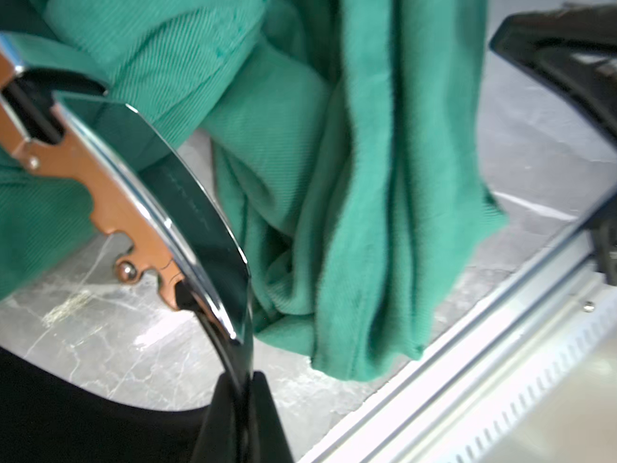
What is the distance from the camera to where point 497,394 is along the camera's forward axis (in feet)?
1.028

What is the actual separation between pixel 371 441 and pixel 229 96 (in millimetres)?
245

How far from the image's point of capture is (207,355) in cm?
18.4

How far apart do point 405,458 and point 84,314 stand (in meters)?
0.256

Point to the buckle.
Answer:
[193, 220]

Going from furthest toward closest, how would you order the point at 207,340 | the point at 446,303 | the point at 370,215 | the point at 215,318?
the point at 446,303, the point at 207,340, the point at 370,215, the point at 215,318

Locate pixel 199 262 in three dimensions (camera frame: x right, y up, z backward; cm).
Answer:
(-2.4, -0.7, -6.8)

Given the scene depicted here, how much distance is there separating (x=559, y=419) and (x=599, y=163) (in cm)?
22.1

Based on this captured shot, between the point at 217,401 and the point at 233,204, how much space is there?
0.364 feet

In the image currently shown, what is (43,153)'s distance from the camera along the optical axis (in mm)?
57

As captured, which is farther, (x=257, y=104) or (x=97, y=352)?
(x=97, y=352)

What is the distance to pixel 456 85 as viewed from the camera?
0.126 metres

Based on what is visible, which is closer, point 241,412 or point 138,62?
point 241,412

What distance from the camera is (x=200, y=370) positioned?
0.183m

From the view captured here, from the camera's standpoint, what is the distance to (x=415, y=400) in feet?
0.884

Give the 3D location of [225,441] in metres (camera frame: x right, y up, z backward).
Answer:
(-0.016, -0.037, -0.061)

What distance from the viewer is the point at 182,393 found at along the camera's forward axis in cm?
18.0

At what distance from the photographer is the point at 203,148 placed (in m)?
0.158
